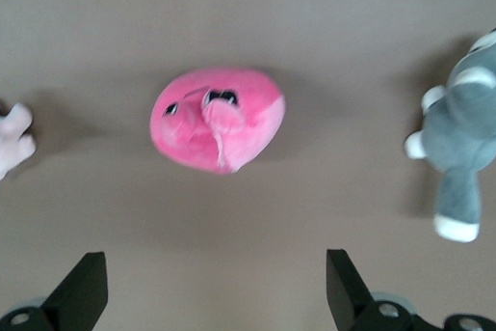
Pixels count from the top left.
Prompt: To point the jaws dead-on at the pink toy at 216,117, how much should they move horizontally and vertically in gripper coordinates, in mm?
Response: Move the gripper 15 mm left and 34 mm up.

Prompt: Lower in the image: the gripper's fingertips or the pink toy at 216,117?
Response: In the image, the gripper's fingertips appear lower than the pink toy at 216,117.

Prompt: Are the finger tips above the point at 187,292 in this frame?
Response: Yes.

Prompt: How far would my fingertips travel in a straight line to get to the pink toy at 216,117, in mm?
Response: About 264 mm straight-line.

